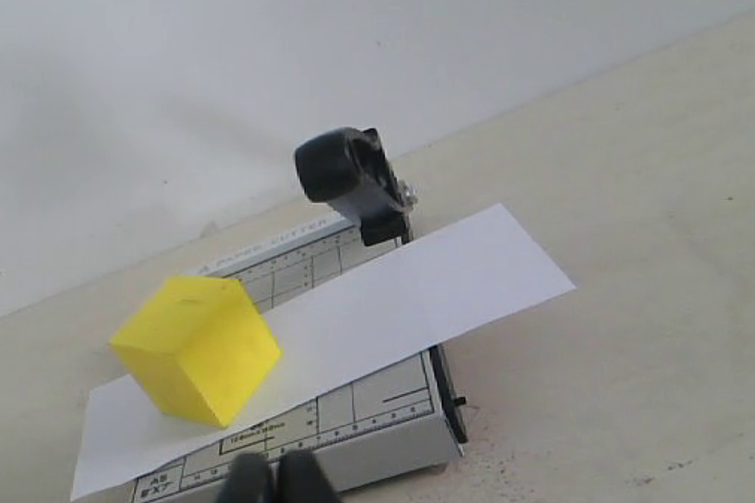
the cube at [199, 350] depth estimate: 15.5 in.
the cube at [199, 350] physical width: 3.3 in.
